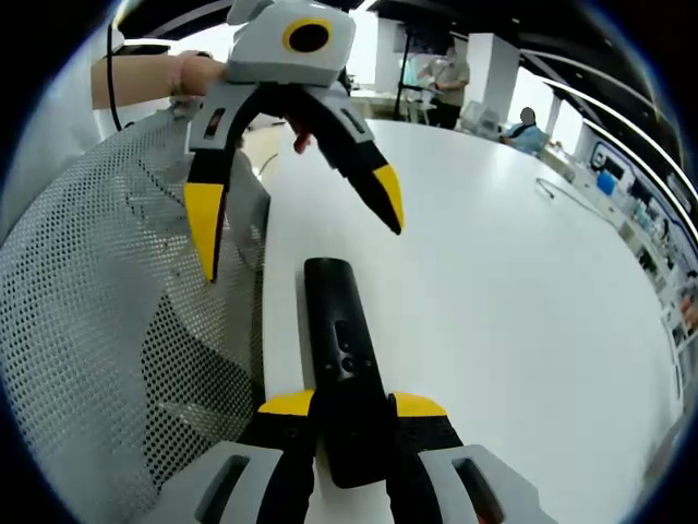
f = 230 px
Question: 6 cm: is pixel (520, 366) farther than that from the camera? Yes or no?
Answer: yes

Question: Out of pixel (498, 376) and pixel (236, 97), which is closer in? Reply in plain English.
Answer: Pixel (236, 97) is the nearer one.

Question: What's the range from the camera to pixel (344, 369)? Reply in plain English.
Answer: Pixel (344, 369) sits about 10.9 cm away.

Question: How far is pixel (493, 117) beyond pixel (524, 377) as seen from the camera? Reply in plain English.
Answer: It's 176.9 cm farther away.

Question: For this image, determine the depth of pixel (469, 355). Reply in plain English.
Answer: That's 13.8 cm.

Question: Find the distance between pixel (524, 377) and pixel (344, 369). Reply in plain English.
Answer: Approximately 13.6 cm.

